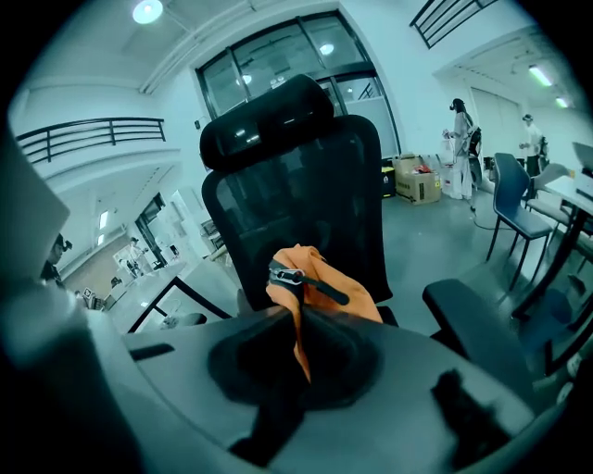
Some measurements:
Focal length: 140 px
### How far does the camera sit from the spot at (208, 283)?
Options: 4 ft | 6 ft | 9 ft
6 ft

### Depth check: which is nearer the camera, the spot at (198, 252) or the spot at (372, 138)?
Options: the spot at (198, 252) | the spot at (372, 138)
the spot at (372, 138)

### Who's closer to the camera, the spot at (177, 180) or the spot at (309, 237)?
Options: the spot at (309, 237) | the spot at (177, 180)
the spot at (309, 237)

### I'd like to know the distance between the spot at (208, 283) and the spot at (177, 180).
Options: 24 ft | 9 ft | 39 ft | 15 ft
9 ft

### For this image, determine the depth of the spot at (180, 209).
Options: 1 ft | 9 ft | 2 ft | 4 ft
9 ft

### What distance is the spot at (230, 140) from the camera at?
Options: 3 ft | 2 ft | 1 ft
1 ft

